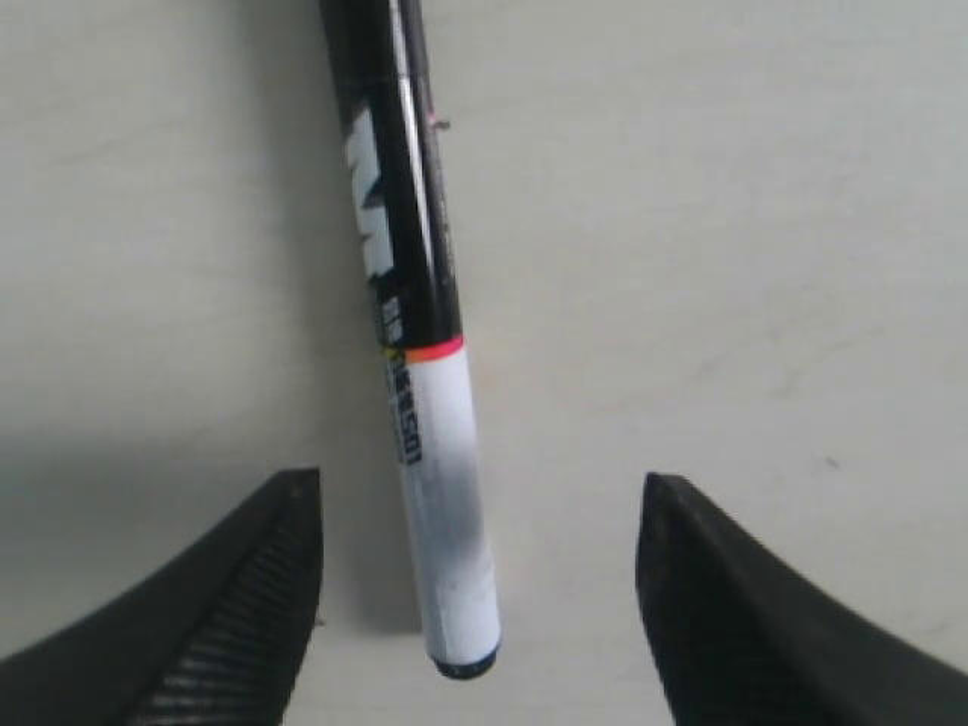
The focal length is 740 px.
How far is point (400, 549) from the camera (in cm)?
14.9
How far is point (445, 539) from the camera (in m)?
0.133
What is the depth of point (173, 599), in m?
0.078
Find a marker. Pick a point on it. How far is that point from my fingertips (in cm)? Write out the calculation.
Where the fingertips would meet: at (491, 527), depth ≈ 12.0 cm
Marker: at (378, 49), depth ≈ 10.6 cm
Forward = object depth - fingertip depth = 10.6 - 12.0 = -1.4 cm
Right of the fingertips ≈ -1.6 cm
Down from the fingertips ≈ -7.2 cm
Straight-line distance = √(forward² + right² + down²) = √((-1.4)² + (-1.6)² + (-7.2)²) = 7.5 cm
